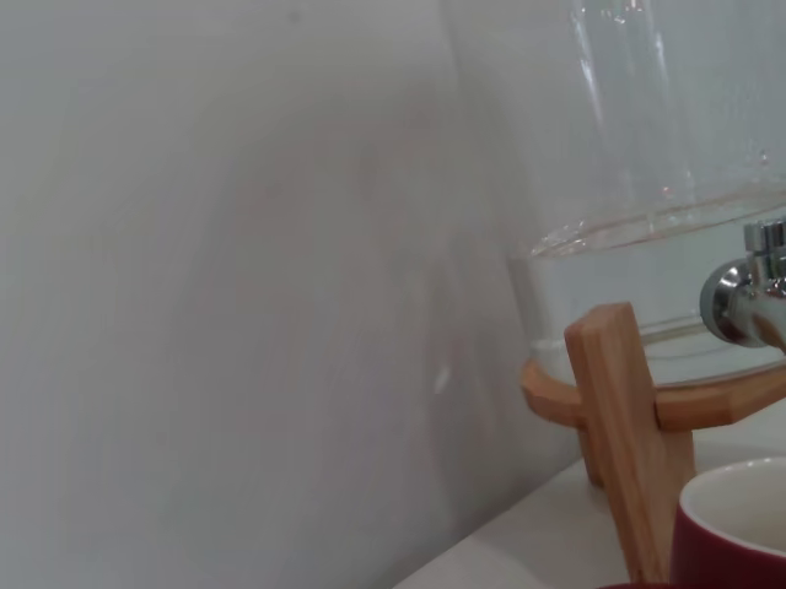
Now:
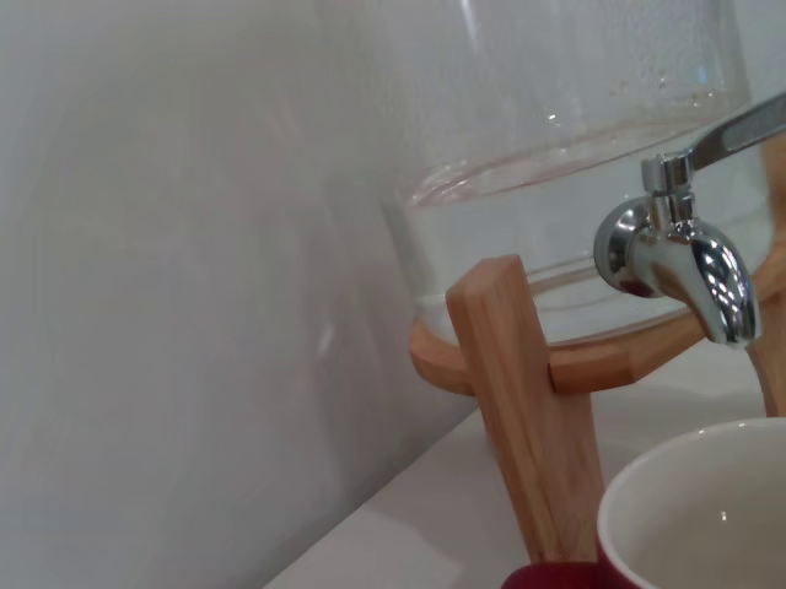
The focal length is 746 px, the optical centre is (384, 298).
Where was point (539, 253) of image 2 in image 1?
[647, 309]
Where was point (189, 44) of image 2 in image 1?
[347, 118]
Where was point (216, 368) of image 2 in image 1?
[348, 395]
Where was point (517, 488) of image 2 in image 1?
[621, 510]
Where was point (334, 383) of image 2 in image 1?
[448, 420]
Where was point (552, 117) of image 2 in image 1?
[665, 188]
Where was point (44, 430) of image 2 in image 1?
[209, 432]
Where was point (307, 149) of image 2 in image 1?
[437, 209]
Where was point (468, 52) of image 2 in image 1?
[590, 129]
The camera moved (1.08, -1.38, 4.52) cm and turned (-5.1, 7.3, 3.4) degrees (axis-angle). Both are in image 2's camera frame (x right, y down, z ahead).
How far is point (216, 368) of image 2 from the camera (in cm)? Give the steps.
Same point in image 1: (348, 395)
Lens distortion: small
Without the rotation = (348, 395) rotated by (5.1, -7.3, -3.4) degrees = (256, 334)
Shift in x = 256 − 216 = 40 px
Pixels from centre = 256 − 384 = -128 px
Depth = (focal length × move right − pixels from centre × move ahead) / shift = (746 × 1.08 − (-128) × 4.52) / 40 = (805.68 − (-578.56)) / 40 = 1384.24 / 40 = 34.6 cm
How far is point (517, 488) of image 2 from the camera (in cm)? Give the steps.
Same point in image 1: (621, 510)
Lens distortion: small
Without the rotation = (621, 510) rotated by (5.1, -7.3, -3.4) degrees = (526, 423)
Shift in y = 423 − 488 = -65 px
Pixels from centre = 423 − 298 = 125 px
Depth = (focal length × move down − pixels from centre × move ahead) / shift = (746 × (-1.38) − 125 × 4.52) / (-65) = (-1029.48 − 565) / (-65) = -1594.48 / (-65) = 24.5 cm
